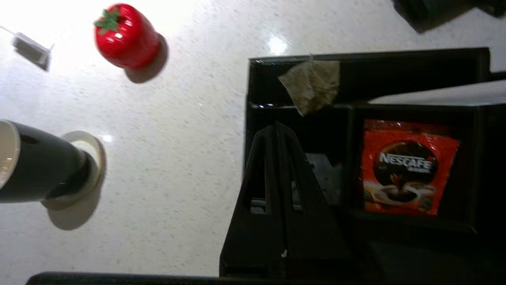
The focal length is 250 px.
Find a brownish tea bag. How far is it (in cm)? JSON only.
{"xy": [312, 85], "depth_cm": 18.4}
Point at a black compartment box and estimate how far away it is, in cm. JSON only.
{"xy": [355, 59], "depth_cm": 18.3}
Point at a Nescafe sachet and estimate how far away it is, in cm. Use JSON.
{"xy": [407, 166], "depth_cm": 19.8}
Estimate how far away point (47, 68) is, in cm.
42.5
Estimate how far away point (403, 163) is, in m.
0.199
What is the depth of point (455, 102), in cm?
17.1
